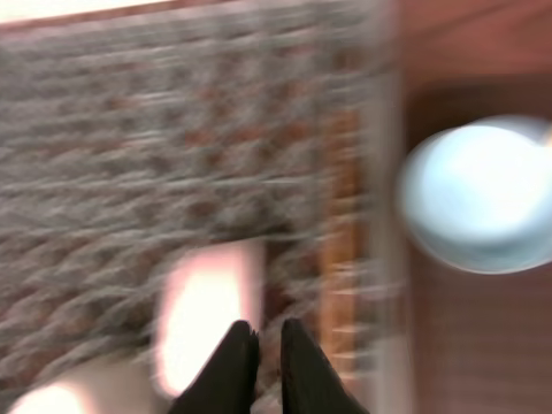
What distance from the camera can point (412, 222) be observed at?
0.339m

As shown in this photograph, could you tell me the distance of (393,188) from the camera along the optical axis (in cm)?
34.9

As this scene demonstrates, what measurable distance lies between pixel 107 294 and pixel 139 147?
15.9 centimetres

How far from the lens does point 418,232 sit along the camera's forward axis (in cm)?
33.6

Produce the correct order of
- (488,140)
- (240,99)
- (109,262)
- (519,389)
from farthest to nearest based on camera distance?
(240,99), (109,262), (488,140), (519,389)

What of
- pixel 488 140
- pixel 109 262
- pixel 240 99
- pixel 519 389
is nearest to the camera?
pixel 519 389

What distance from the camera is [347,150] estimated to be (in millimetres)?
361

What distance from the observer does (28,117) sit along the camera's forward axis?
441 mm

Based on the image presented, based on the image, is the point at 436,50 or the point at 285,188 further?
the point at 436,50

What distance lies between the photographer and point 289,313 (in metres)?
0.327

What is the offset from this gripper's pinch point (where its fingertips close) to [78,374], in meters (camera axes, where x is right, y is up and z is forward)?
(-0.144, -0.092, 0.178)

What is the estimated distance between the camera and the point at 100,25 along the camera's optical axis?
1.516ft

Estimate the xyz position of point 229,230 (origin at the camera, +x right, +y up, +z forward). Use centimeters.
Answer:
(-4.5, -2.3, 35.8)

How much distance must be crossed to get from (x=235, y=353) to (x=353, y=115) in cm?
32.5

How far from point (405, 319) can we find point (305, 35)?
30.3cm

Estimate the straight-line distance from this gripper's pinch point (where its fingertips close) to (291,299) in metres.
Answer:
0.240

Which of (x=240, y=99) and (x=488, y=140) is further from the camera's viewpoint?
(x=240, y=99)

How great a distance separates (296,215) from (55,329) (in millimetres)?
264

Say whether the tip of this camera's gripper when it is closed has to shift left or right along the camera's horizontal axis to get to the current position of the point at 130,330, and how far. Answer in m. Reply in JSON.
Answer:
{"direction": "left", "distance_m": 0.132}

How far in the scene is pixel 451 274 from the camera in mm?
323

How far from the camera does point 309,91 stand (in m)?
0.385

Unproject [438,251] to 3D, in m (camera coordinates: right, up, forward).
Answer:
(0.141, -0.039, 0.330)

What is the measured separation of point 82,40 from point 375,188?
40.3 centimetres

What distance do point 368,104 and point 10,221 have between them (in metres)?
0.410

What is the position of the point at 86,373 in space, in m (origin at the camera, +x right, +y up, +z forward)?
(-0.146, -0.128, 0.279)

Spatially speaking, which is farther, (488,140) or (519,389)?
(488,140)

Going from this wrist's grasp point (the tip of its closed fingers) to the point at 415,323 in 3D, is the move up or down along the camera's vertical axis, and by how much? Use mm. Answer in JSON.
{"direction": "down", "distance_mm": 64}
